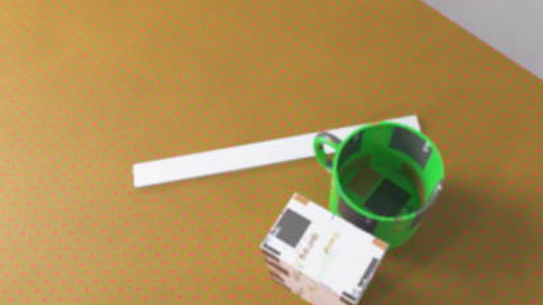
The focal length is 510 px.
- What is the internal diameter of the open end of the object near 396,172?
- about 80 millimeters
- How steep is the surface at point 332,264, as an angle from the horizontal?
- about 0 deg
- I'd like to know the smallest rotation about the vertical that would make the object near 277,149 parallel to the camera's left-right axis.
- about 9 deg
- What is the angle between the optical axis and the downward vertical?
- about 26 deg
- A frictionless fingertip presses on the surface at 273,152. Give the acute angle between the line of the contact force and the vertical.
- about 0 deg
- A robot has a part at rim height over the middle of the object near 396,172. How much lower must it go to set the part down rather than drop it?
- about 81 millimeters
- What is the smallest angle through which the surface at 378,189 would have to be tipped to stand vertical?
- about 90 deg
